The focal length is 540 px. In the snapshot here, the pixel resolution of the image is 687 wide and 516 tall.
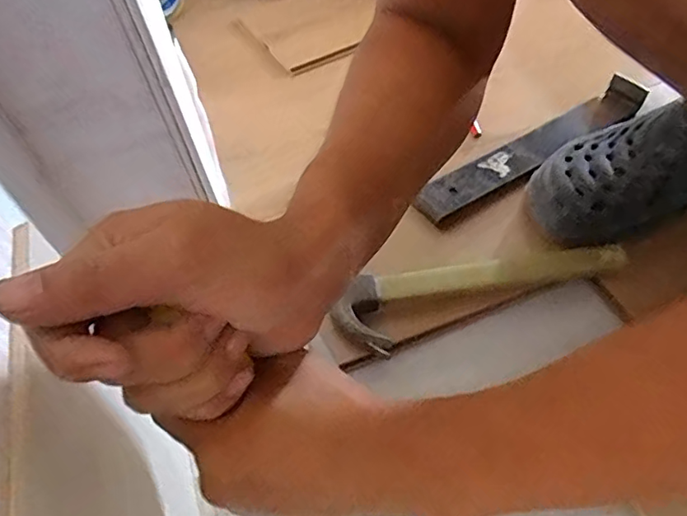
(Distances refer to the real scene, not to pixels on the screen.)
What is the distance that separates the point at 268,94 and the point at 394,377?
17.43 inches

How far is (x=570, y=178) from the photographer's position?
51.2 cm

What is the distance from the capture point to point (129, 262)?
204mm

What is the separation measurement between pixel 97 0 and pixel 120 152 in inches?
4.14

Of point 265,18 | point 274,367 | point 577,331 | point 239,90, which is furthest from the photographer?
point 265,18

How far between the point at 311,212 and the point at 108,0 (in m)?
0.19

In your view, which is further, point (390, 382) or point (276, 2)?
point (276, 2)

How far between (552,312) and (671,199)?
0.16m

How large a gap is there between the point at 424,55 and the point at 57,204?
0.910 ft

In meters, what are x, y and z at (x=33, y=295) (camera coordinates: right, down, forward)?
(-0.111, 0.013, 0.199)

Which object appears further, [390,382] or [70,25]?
[390,382]

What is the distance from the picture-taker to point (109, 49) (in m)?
0.34

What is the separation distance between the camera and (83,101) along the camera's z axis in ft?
1.16

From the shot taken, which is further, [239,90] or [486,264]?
[239,90]

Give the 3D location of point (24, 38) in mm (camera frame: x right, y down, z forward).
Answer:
(-183, -126, 315)

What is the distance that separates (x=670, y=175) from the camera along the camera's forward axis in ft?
1.58

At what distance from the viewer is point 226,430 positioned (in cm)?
24.6

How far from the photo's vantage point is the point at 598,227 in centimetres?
50.2

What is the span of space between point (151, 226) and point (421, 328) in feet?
1.05

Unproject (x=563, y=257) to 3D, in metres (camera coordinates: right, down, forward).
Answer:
(0.209, 0.000, 0.506)

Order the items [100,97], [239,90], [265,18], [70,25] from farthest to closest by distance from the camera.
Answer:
[265,18] → [239,90] → [100,97] → [70,25]

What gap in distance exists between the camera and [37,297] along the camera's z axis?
19.8cm

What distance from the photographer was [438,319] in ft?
1.62
